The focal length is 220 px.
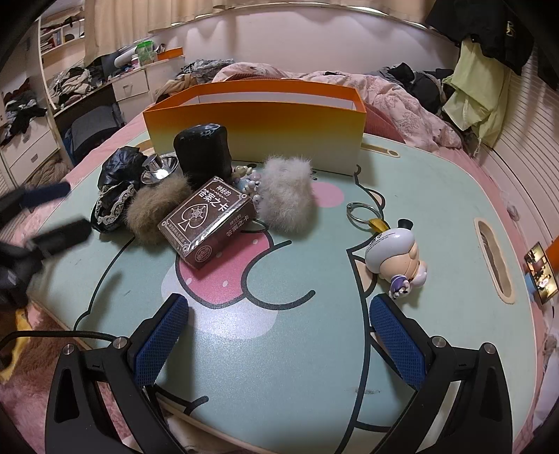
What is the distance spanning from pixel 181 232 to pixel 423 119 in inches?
23.71

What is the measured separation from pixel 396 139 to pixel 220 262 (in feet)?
0.988

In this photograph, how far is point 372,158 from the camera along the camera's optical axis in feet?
0.732

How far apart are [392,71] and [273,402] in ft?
3.949

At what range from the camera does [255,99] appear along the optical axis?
26.1cm

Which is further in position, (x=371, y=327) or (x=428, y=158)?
(x=428, y=158)

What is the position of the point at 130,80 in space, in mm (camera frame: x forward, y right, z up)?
(878, -935, 946)

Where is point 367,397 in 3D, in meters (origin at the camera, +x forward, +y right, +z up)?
(0.074, 0.043, -0.082)

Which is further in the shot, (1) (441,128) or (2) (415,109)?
(1) (441,128)

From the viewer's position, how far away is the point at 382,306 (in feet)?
0.298

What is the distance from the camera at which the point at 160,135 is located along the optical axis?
7.94 inches

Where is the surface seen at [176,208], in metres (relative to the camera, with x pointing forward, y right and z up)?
(0.129, -0.067, 0.013)

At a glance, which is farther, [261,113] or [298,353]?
[261,113]

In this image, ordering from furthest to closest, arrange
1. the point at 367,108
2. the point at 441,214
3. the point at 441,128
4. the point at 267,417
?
the point at 441,128
the point at 367,108
the point at 441,214
the point at 267,417

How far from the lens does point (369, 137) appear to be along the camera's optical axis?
26.7cm

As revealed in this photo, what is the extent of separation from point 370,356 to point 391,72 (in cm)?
115.8

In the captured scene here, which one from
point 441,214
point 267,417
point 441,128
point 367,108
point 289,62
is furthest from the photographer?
point 289,62

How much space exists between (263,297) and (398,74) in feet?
3.757

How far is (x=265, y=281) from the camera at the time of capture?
0.122 metres

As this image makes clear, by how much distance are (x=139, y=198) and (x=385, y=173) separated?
0.741 ft

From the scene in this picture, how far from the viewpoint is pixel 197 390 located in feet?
0.258

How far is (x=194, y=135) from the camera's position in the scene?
126 millimetres

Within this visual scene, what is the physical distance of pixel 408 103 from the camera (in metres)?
0.397
